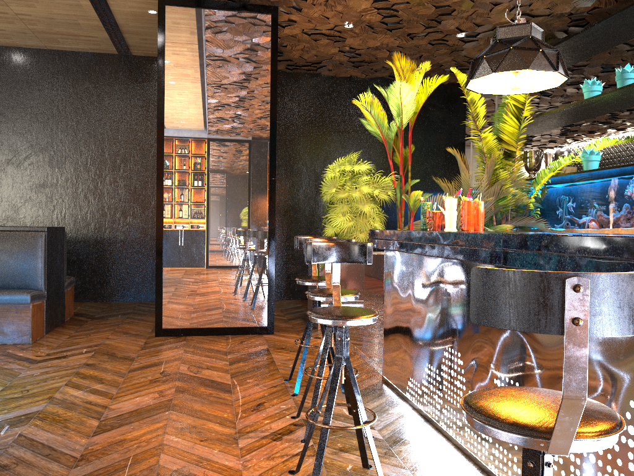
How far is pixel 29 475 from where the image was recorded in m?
2.56

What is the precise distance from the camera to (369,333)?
6150 mm

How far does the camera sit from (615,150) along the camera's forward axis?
45.6 ft

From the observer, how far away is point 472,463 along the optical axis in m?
2.77

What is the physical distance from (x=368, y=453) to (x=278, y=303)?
5.62 m

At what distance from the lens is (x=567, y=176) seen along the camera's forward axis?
6.59 metres

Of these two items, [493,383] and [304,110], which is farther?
[304,110]

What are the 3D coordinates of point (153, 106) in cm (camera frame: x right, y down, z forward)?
(-249, -199, 836)

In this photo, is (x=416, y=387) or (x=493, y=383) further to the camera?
(x=416, y=387)

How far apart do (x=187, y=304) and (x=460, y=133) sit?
5.72m

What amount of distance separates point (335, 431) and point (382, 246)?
135 centimetres

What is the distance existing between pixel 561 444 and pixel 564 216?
20.5ft

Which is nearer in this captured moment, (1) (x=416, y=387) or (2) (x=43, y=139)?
(1) (x=416, y=387)

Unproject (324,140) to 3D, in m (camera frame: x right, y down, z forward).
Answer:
(0.12, -1.58, 8.87)

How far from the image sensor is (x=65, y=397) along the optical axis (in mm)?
3715

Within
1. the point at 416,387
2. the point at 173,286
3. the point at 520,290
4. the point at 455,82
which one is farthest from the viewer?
the point at 455,82

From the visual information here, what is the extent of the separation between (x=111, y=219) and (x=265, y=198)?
3431 mm

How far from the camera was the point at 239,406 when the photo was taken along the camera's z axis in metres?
3.58

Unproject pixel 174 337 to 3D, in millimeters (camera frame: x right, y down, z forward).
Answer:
(-1489, 1042, 5755)

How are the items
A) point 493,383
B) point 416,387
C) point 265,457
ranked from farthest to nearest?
point 416,387
point 265,457
point 493,383

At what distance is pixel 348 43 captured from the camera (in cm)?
728

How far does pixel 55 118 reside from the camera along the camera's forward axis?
319 inches

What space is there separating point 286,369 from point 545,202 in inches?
170
